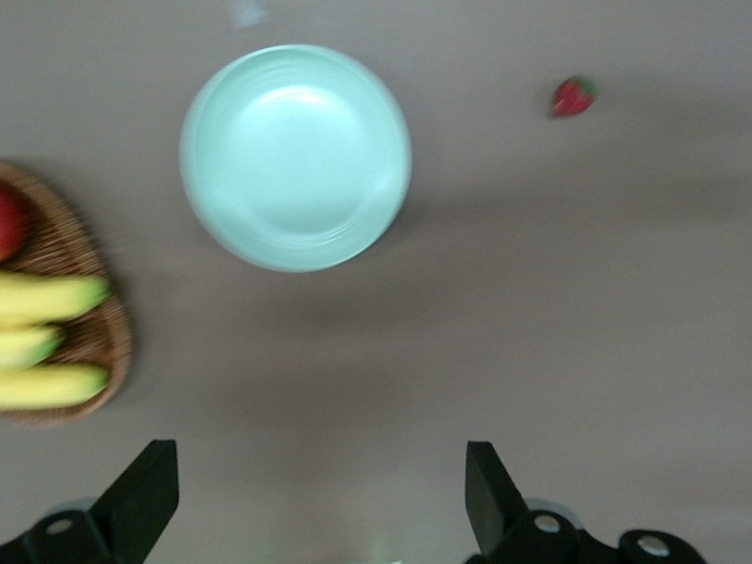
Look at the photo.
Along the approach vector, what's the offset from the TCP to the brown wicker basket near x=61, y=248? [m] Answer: Estimated 0.314m.
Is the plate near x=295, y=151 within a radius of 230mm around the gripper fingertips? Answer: no
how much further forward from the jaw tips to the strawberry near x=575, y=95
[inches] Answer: 11.4in from the fingertips.
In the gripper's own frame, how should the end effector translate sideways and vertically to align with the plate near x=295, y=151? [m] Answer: The gripper should go 0.045m left and 0.144m up.
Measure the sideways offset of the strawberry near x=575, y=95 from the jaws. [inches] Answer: From here, 8.2in right.
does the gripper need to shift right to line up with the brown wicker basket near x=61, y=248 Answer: no
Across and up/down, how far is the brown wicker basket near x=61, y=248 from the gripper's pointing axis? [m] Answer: The gripper should go 0.276m left and 0.053m up.
